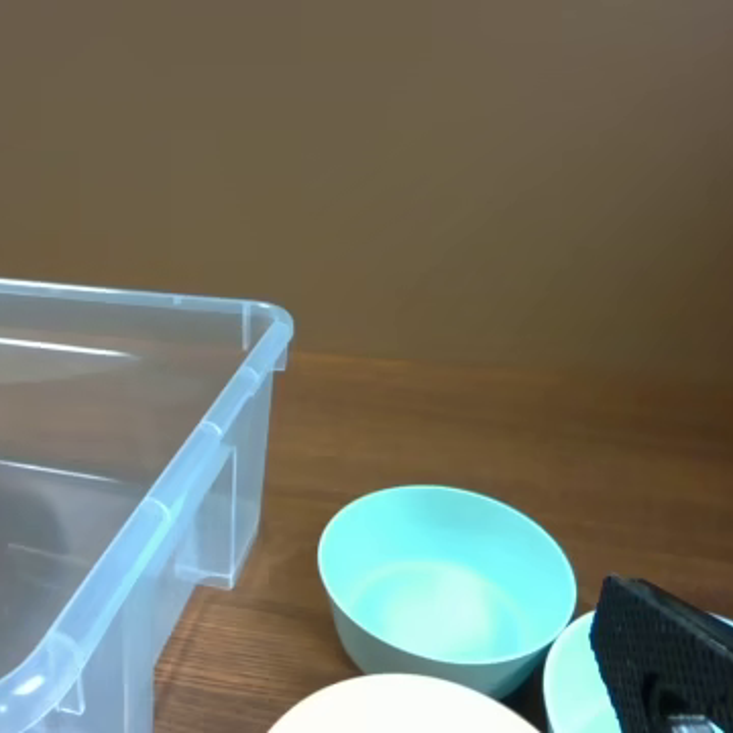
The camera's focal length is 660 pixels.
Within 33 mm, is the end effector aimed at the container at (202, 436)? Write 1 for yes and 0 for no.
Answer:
0
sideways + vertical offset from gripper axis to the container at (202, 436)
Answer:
left: 36 mm / down: 57 mm
